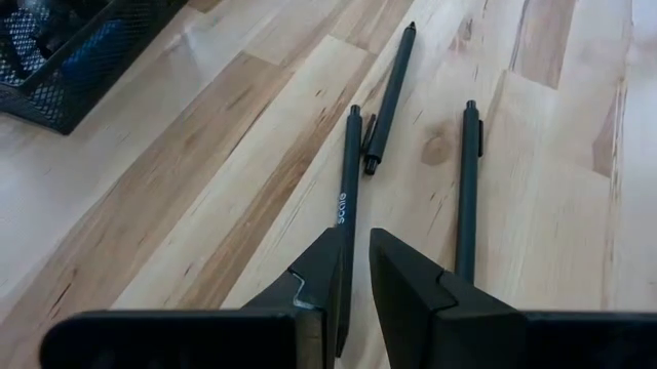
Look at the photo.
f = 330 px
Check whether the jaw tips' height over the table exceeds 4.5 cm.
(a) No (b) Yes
(b) Yes
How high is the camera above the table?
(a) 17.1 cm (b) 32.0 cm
(a) 17.1 cm
